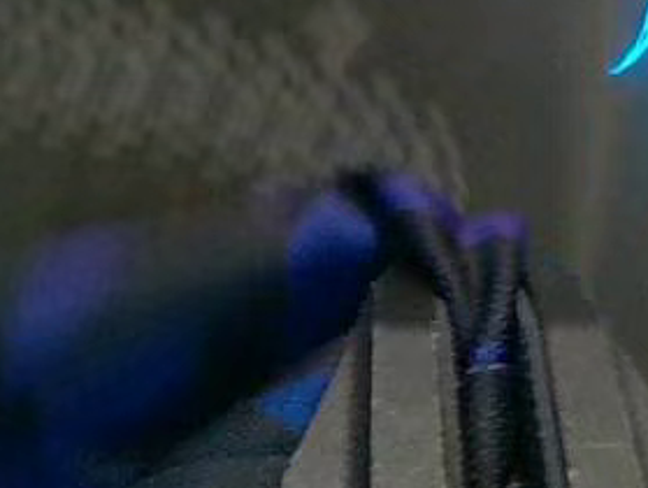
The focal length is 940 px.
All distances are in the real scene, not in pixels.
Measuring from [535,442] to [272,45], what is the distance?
10.33 inches

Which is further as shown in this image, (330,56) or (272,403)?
(330,56)

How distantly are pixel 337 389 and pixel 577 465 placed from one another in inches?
0.81

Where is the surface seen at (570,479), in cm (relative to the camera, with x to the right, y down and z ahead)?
(1.9, 1.8, 7.4)

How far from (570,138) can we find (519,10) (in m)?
0.042

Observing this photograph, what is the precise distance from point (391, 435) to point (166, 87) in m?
0.285

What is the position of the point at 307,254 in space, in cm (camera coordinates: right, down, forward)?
(-0.2, 0.1, 12.2)

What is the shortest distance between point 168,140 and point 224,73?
34 mm

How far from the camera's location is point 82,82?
361 mm

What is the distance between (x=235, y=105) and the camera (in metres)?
0.333

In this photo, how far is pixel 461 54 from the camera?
0.954 feet

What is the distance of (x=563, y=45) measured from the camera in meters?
0.275

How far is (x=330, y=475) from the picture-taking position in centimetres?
7.5

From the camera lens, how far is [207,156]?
1.112 ft

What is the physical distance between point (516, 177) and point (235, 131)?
10.5 centimetres

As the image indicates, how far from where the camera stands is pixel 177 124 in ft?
1.128

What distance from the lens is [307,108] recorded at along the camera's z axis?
1.047 ft

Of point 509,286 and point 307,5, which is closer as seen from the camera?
point 509,286

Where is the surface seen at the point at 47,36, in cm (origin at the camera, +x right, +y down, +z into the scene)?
(-10.8, -8.2, 36.5)

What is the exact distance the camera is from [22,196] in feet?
1.231

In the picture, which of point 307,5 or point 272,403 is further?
point 307,5
